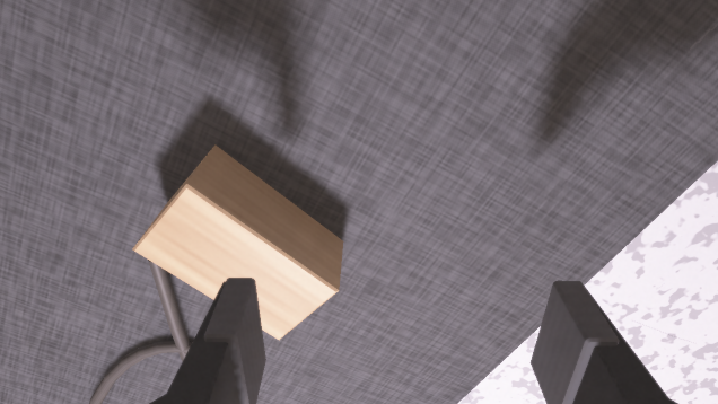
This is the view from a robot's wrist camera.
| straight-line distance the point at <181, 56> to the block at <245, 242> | 56 mm |
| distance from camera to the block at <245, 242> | 129 mm |
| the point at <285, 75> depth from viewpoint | 132 mm |
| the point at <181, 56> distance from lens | 130 mm |
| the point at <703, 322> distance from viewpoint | 178 mm |
